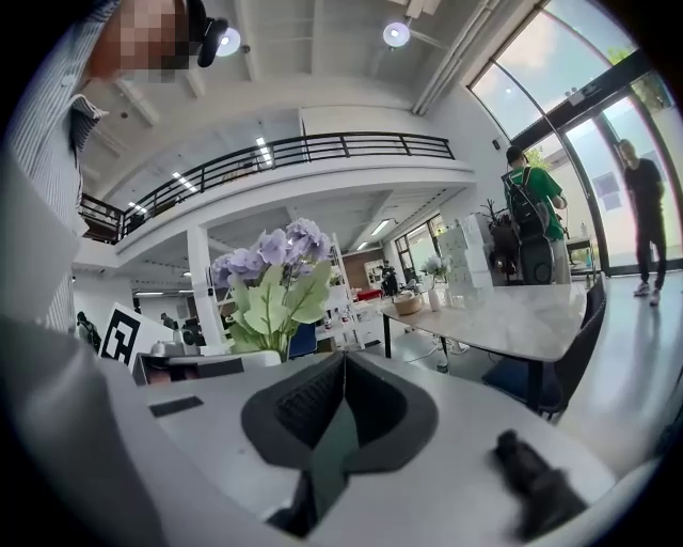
Say which is nearer to the lens: the basket at pixel (x=408, y=301) or pixel (x=400, y=172).
[a] pixel (x=400, y=172)
[b] the basket at pixel (x=408, y=301)
b
For this image, determine the depth of pixel (x=425, y=170).
[a] 1.2 m
[b] 2.5 m
[c] 0.6 m
[d] 5.4 m
b
In the actual world, pixel (x=301, y=209) is how far from the basket at pixel (x=408, y=301)?
[a] 3.0 m
[b] 0.6 m
[c] 0.3 m
[d] 1.3 m
a
Pixel (x=284, y=198) is how far from the camera?
[a] 2.2 m
[b] 1.4 m
[c] 3.4 m
[d] 5.4 m
a
Which one is more distant from the lens: pixel (x=367, y=199) or pixel (x=292, y=151)?
[a] pixel (x=292, y=151)
[b] pixel (x=367, y=199)
b
Estimate depth: pixel (x=267, y=152).
[a] 2.4 m
[b] 4.5 m
[c] 8.2 m
[d] 1.3 m
a
